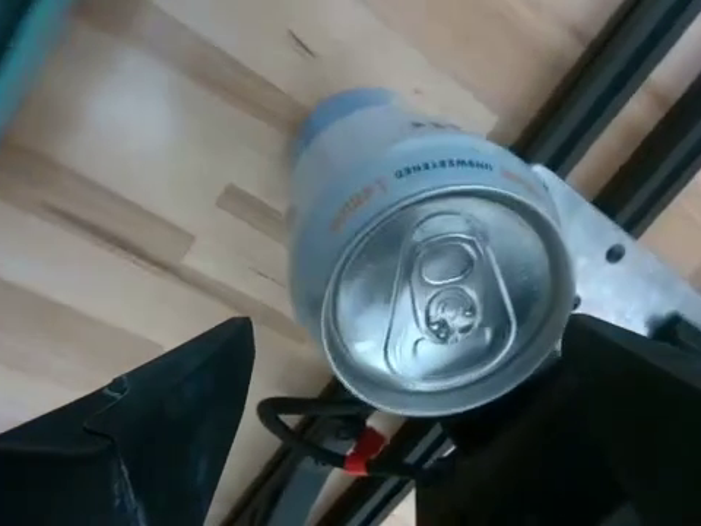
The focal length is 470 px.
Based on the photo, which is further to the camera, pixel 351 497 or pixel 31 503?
pixel 351 497

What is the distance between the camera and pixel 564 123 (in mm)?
190

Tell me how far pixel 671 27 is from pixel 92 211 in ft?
0.809

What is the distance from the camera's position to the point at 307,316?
0.102m

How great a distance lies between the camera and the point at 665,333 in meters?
0.240

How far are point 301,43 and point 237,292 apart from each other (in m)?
0.112

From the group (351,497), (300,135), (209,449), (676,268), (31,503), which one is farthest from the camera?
(351,497)

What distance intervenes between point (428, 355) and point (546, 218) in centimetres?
4.0

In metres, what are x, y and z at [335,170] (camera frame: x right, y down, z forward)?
(-0.003, -0.022, 0.111)

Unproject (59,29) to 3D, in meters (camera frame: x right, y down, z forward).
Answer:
(-0.103, -0.083, 0.172)

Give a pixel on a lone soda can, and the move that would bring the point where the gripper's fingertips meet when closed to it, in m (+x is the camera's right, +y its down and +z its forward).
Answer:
(422, 292), offset (-0.001, -0.012, -0.008)

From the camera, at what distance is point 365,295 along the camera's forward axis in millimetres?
99

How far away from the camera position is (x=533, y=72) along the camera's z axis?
0.648 feet

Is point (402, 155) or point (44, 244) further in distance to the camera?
point (44, 244)

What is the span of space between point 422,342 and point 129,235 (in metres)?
0.153

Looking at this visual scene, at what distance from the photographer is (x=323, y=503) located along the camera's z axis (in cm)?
27.7

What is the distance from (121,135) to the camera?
189mm

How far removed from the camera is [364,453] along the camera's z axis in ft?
0.758
